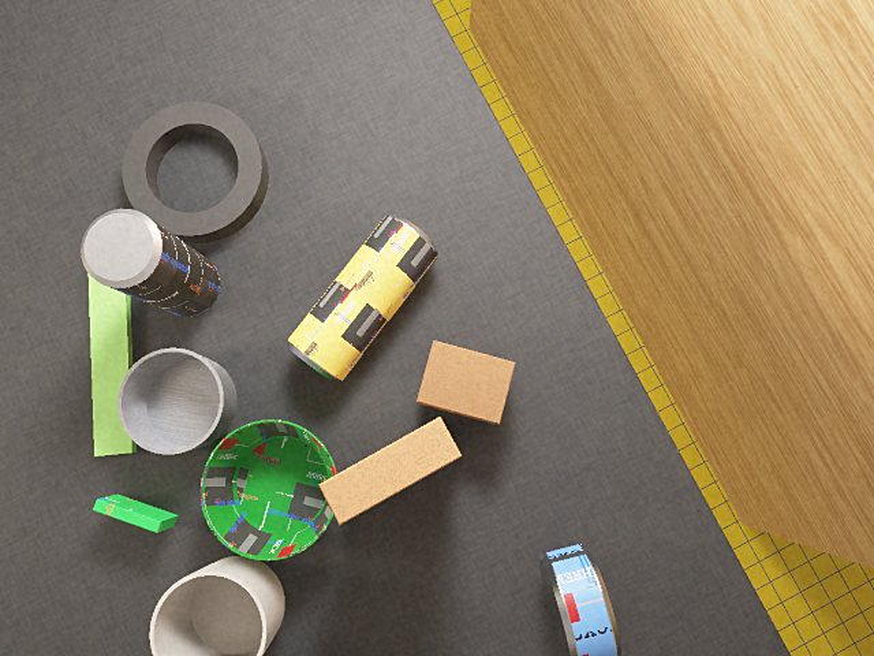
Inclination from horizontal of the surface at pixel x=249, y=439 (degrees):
73
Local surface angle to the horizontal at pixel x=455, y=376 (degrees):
0
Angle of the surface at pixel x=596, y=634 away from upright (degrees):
80
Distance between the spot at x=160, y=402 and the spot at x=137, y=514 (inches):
3.6
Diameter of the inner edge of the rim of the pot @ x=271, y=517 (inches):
3.9
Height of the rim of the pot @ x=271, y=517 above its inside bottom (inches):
1.8
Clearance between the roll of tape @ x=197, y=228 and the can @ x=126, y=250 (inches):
0.4
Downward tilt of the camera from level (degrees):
82
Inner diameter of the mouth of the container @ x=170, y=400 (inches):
2.9
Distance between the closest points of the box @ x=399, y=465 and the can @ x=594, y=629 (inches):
4.0
